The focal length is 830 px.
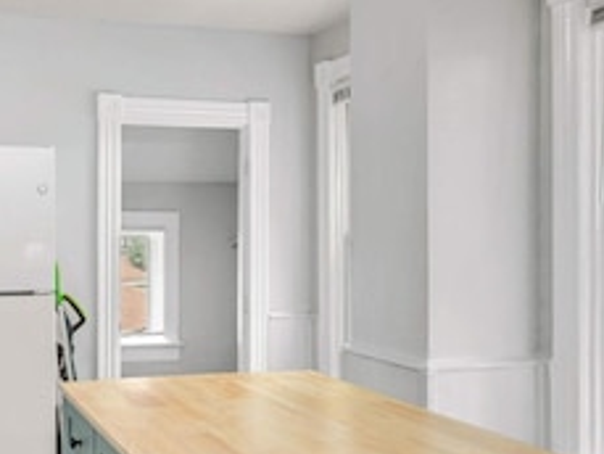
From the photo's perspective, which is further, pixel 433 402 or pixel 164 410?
pixel 433 402

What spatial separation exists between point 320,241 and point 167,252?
5.31 ft

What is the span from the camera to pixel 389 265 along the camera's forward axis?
3.24 metres

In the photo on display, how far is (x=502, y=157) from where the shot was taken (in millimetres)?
3172

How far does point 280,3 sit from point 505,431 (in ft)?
7.10

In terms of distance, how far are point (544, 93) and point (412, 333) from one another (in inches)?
37.8

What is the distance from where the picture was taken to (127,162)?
213 inches

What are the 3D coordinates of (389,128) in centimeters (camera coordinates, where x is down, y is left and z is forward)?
(-37, -29, 323)

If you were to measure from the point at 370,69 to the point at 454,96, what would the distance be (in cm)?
38

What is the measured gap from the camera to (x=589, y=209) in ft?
10.1

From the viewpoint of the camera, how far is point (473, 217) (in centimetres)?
312

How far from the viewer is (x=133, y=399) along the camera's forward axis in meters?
1.97

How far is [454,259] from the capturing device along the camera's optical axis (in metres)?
3.08

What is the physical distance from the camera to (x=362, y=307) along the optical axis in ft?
11.1

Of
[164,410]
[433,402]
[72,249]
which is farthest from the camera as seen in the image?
[72,249]

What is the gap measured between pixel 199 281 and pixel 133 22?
2244mm

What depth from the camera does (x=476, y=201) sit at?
312 centimetres

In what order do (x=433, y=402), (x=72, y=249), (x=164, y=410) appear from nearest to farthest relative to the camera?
(x=164, y=410) → (x=433, y=402) → (x=72, y=249)

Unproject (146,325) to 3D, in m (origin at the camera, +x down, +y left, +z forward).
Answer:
(0.71, 1.12, 5.86)

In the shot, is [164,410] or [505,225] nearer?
[164,410]

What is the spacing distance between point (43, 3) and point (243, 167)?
1.41 meters

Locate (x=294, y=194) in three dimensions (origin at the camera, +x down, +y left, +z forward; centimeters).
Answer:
(-18, 7, 469)
